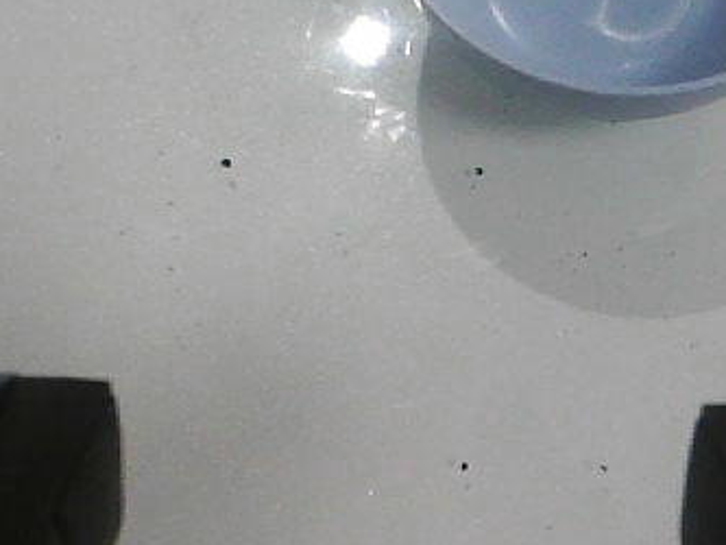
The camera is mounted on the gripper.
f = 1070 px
Comparing how far the white table @ (49, 73) and the point at (299, 485) are from the camera, the nearer is the point at (299, 485).
The direct distance between the white table @ (49, 73) and the point at (299, 485) works out to 6.1 in.
The vector from the point at (138, 395) to the point at (317, 14) has a length of 5.2 in.
